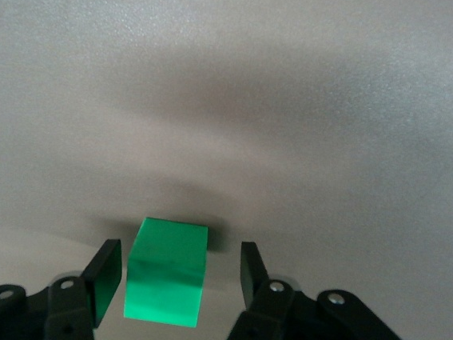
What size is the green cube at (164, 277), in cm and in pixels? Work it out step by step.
Actual size: about 4.5 cm
Opposite edges: (158, 322), (173, 221)
Size in pixels = sqrt((173 - 158)^2 + (322 - 221)^2) = 102 px
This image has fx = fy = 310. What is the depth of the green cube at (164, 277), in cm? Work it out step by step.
Depth = focal length * actual size / size in pixels = 310 * 4.5 / 102 = 13.7 cm
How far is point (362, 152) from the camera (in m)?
0.136
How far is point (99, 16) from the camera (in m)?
0.128
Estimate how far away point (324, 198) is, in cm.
14.4
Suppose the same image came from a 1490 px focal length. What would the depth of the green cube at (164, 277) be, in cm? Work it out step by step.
Depth = focal length * actual size / size in pixels = 1490 * 4.5 / 102 = 65.7 cm
